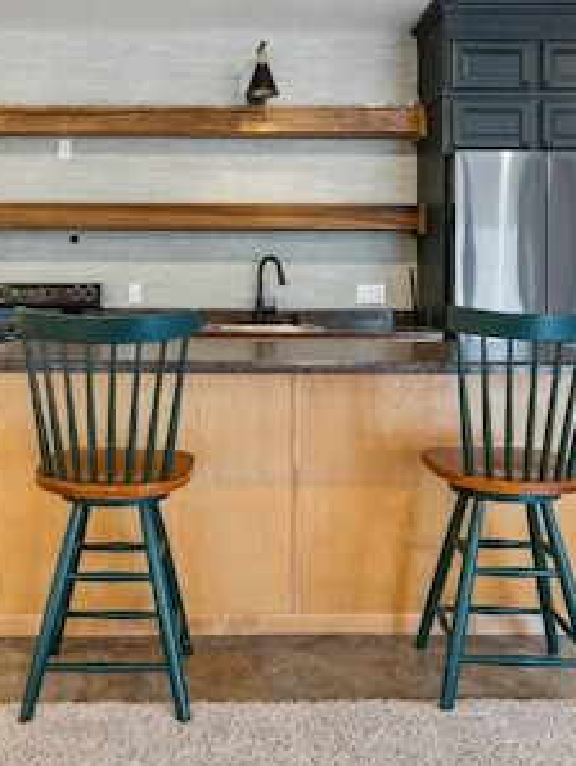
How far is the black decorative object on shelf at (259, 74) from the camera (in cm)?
411.7
